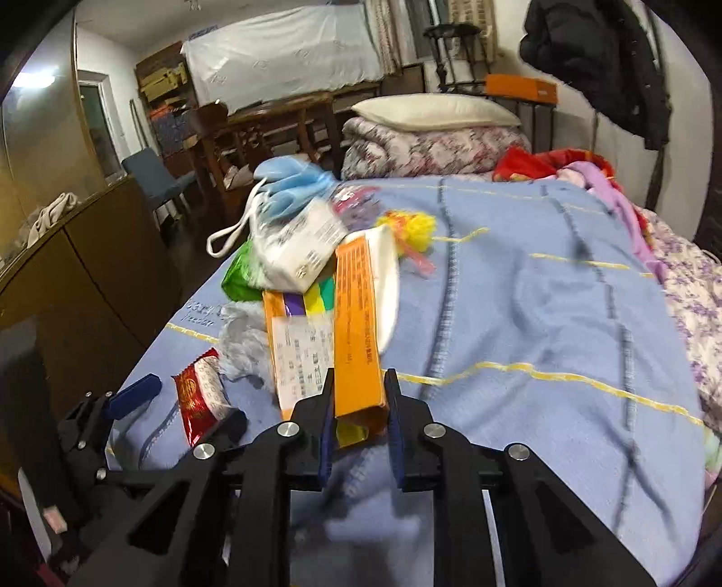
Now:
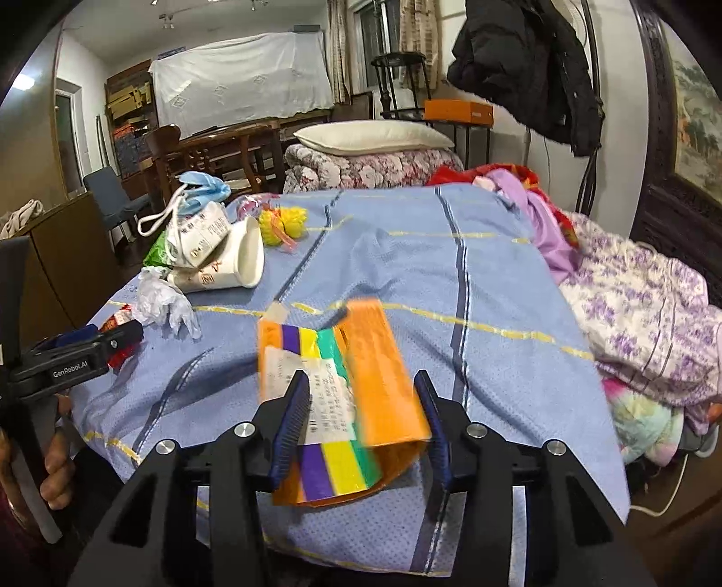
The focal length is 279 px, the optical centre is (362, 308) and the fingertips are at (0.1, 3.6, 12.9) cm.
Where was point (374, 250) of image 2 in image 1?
[533, 289]
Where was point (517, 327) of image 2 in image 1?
[666, 399]
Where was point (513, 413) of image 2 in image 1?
[661, 494]
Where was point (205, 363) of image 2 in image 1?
[374, 473]
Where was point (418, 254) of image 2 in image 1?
[572, 295]
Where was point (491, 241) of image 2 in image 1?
[625, 275]
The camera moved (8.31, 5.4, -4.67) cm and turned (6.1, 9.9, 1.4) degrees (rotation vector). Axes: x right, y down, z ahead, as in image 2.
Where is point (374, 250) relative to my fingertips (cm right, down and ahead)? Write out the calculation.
Match in image 1: (533, 289)
Lens distortion: too large to triangulate
Estimated depth ≈ 24.1 cm
Right of the camera = (x - centre x) * depth / focal length = (374 - 362) * 24.1 / 279 = 1.0 cm
Down from the camera = (y - centre y) * depth / focal length = (250 - 308) * 24.1 / 279 = -5.0 cm
From the fingertips = (right, down, depth) - fingertips = (1.0, -5.0, 24.1) - (0.1, 3.6, 12.9) = (0.9, -8.6, 11.2) cm
Would closing now pinch that exact spot? no
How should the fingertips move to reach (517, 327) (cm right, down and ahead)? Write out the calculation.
Match in image 1: (666, 399)
Lens distortion: too large to triangulate
Estimated depth ≈ 16.4 cm
Right of the camera ≈ 10.2 cm
Down from the camera ≈ 1.3 cm
From the fingertips = (right, down, depth) - fingertips = (10.2, 1.3, 16.4) - (0.1, 3.6, 12.9) = (10.1, -2.3, 3.5) cm
Would closing now pinch that exact spot? no
